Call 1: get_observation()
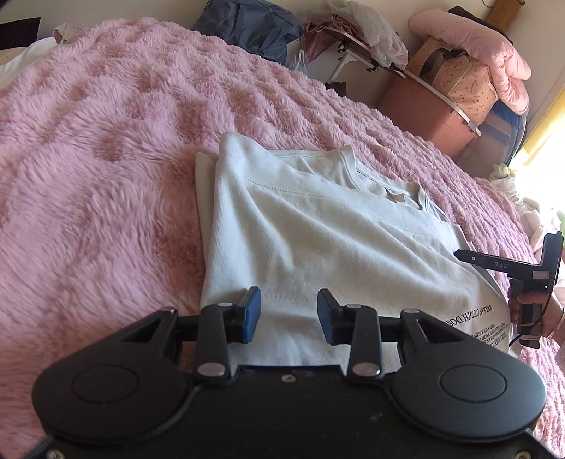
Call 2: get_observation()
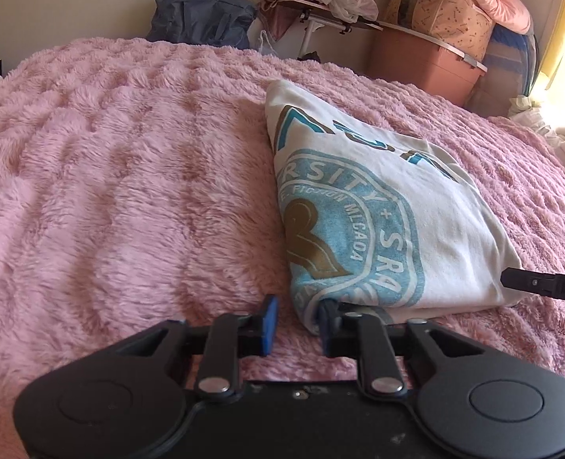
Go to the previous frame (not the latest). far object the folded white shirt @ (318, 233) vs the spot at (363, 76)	spot at (363, 76)
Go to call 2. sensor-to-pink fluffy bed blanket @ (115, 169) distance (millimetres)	222
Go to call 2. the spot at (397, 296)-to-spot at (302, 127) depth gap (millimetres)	100
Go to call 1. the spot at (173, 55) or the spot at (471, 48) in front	spot at (173, 55)
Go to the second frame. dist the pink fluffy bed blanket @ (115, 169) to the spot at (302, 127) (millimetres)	173
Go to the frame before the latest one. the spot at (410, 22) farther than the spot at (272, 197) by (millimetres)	951
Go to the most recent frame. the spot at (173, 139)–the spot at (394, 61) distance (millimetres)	1426
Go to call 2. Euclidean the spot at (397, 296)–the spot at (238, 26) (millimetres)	1428
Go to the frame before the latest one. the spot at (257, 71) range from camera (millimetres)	511
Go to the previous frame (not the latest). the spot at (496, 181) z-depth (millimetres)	1136
